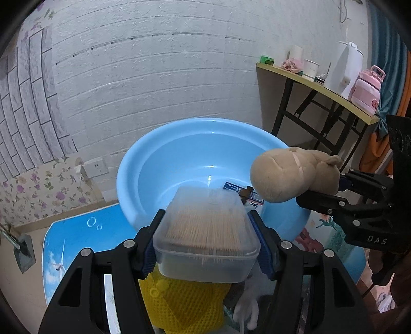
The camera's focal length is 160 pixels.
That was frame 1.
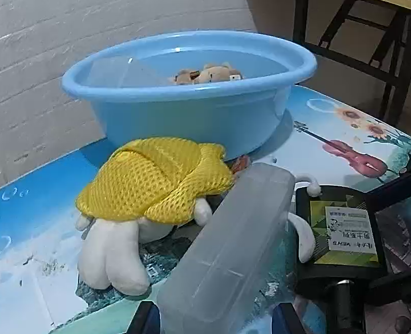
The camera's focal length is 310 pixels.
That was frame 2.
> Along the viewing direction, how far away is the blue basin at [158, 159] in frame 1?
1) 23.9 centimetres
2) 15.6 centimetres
1
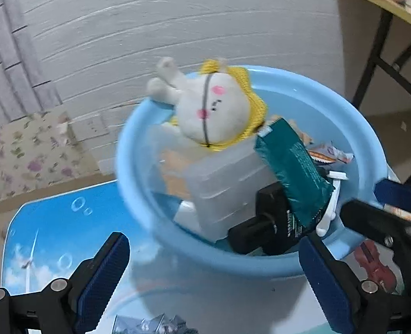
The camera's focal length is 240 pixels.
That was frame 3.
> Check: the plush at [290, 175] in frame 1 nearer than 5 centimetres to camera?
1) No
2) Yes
1
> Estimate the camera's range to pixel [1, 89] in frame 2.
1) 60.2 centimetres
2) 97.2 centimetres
1
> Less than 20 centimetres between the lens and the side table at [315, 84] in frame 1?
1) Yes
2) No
2
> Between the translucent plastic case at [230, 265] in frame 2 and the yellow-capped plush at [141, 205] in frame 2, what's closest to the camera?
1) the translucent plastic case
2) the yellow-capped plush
1
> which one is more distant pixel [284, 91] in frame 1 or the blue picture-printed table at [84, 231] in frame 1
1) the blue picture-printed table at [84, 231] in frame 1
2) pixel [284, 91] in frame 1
2
